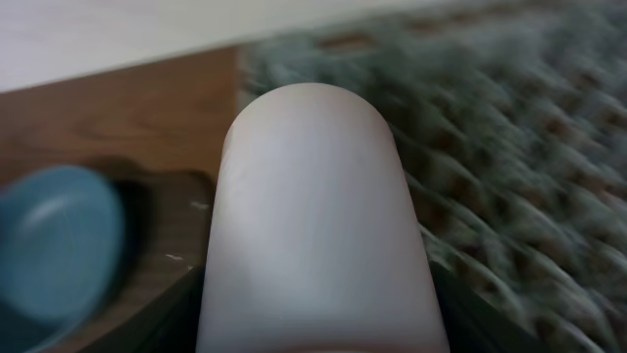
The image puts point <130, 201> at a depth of 394 mm.
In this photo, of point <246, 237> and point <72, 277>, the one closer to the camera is point <246, 237>.
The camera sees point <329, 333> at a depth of 68 mm.
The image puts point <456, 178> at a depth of 321 mm.
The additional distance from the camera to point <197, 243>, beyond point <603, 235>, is 80 mm.
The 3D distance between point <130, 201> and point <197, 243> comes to 112 mm.
